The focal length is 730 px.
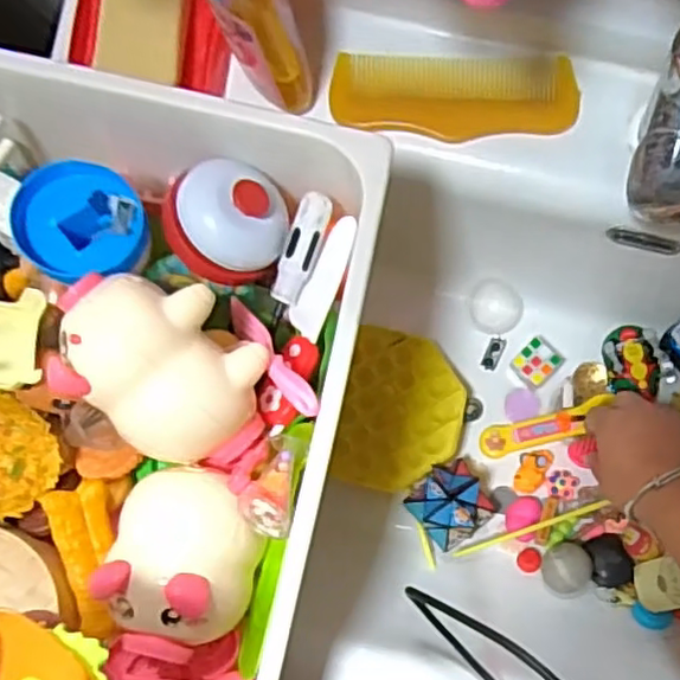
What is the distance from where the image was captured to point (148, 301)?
39.0 cm

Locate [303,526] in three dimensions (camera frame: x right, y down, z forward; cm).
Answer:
(-1.7, 9.4, 36.4)

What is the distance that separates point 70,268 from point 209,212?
76mm

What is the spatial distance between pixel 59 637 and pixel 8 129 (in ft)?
1.009

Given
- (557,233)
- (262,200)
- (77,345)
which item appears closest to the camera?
(77,345)

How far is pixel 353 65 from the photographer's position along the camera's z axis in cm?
54.2

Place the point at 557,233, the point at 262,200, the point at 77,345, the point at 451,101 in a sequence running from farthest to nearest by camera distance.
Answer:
the point at 557,233
the point at 451,101
the point at 262,200
the point at 77,345

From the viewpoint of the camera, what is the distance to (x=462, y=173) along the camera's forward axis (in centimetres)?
52.6

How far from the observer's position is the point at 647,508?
1.426 ft

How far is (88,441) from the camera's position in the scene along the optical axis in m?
0.450

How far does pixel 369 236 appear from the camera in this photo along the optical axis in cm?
40.2

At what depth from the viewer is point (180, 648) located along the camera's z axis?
391mm

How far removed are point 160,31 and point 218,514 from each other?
12.09 inches

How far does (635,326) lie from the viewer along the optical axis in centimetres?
58.6

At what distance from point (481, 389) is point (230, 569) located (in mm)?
298

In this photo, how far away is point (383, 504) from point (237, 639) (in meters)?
0.177

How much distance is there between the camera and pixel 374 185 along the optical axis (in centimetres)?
41.3

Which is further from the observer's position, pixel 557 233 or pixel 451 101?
pixel 557 233

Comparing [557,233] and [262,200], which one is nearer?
[262,200]

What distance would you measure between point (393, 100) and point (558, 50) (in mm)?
113

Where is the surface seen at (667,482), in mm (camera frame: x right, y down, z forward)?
(205, 88, 424)

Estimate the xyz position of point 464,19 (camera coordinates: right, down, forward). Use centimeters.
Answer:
(8.9, -19.9, 53.0)
